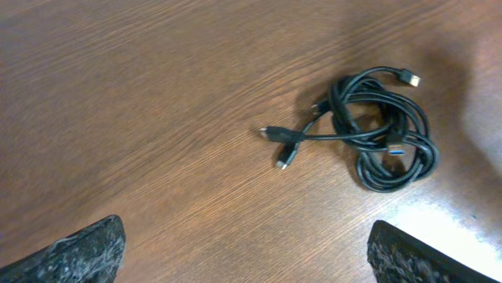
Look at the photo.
Question: Which way is the small plug at pixel (406,78), left or right of the gripper jaws?
[1] right
[2] left
Answer: 1

Question: If we only count the gripper's forward direction, how far is the small plug at pixel (406,78) from the fingertips?
[1] 196.4 centimeters
[2] 98.6 centimeters
[3] 49.5 centimeters
[4] 24.8 centimeters
Answer: 4

